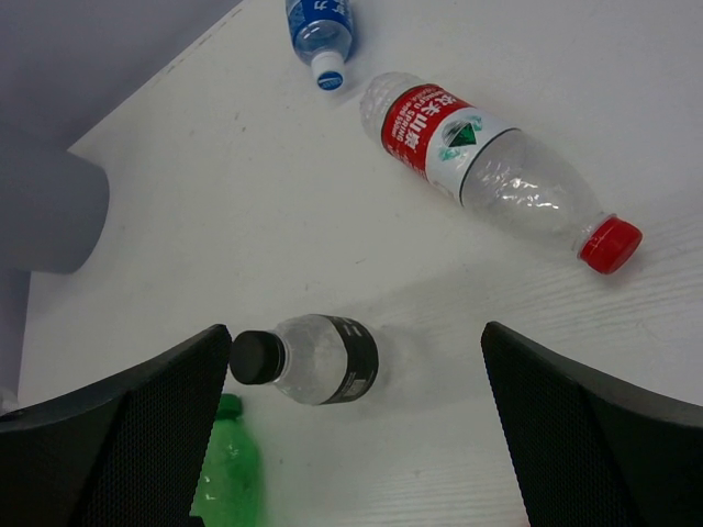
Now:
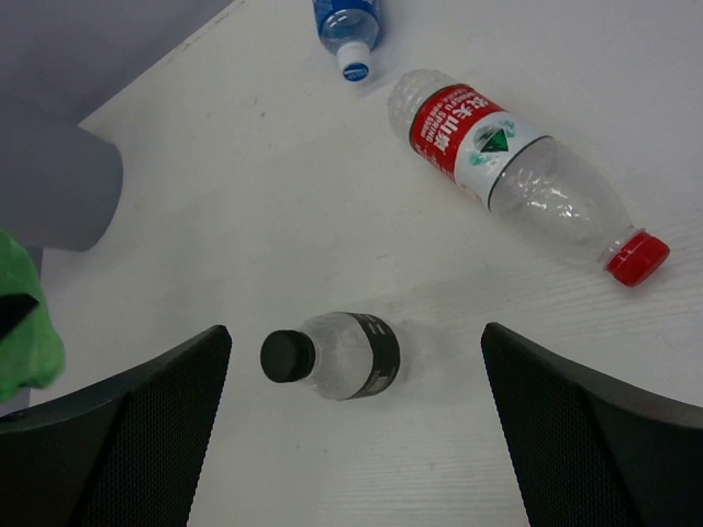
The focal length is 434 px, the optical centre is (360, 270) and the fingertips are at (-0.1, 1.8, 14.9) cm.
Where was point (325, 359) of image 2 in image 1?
[296, 360]
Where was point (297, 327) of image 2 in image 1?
[269, 329]
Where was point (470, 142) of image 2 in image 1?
[439, 138]
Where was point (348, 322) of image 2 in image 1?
[322, 323]
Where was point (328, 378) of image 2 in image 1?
[301, 380]
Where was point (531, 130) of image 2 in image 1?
[498, 123]
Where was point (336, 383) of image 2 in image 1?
[309, 386]
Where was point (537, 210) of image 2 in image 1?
[508, 201]
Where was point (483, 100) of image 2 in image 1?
[451, 97]
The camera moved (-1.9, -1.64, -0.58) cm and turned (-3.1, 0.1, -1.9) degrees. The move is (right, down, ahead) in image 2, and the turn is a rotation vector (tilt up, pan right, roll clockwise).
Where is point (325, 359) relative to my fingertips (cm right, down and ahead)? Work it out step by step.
Match in image 1: (296, 360)
Lens distortion: small
With the camera's turn undone = (296, 360) rotated by (3.1, -0.1, 1.9) degrees = (293, 334)
Parallax in x = 293 − 325 = -32 px
Pixels from centre = 293 − 360 = -67 px
Depth = (focal length × move right − pixels from centre × move ahead) / parallax = (434 × (-1.9) − (-67) × (-0.58)) / (-32) = (-824.6 − 38.86) / (-32) = -863.46 / (-32) = 27.0 cm
Right of the camera = (x − centre x) × depth / focal length = (325 − 360) × 27.0 / 434 = -2.2 cm
Down from the camera = (y − centre y) × depth / focal length = (359 − 270) × 27.0 / 434 = 5.5 cm
From the fingertips = (right, down, depth) − fingertips = (-2.2, 5.5, 27.0) − (-0.1, 1.8, 14.9) = (-2.1, 3.7, 12.1) cm
Would the fingertips close on that exact spot? no
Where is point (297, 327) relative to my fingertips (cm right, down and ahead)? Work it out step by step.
Match in image 1: (269, 329)
Lens distortion: small
With the camera's turn undone = (269, 329) rotated by (3.1, -0.1, 1.9) degrees = (267, 302)
Parallax in x = 267 − 297 = -30 px
Pixels from centre = 267 − 360 = -93 px
Depth = (focal length × move right − pixels from centre × move ahead) / parallax = (434 × (-1.9) − (-93) × (-0.58)) / (-30) = (-824.6 − 53.94) / (-30) = -878.54 / (-30) = 29.3 cm
Right of the camera = (x − centre x) × depth / focal length = (297 − 360) × 29.3 / 434 = -4.3 cm
Down from the camera = (y − centre y) × depth / focal length = (327 − 270) × 29.3 / 434 = 3.8 cm
From the fingertips = (right, down, depth) − fingertips = (-4.3, 3.8, 29.3) − (-0.1, 1.8, 14.9) = (-4.2, 2.0, 14.4) cm
Would the fingertips close on that exact spot? no
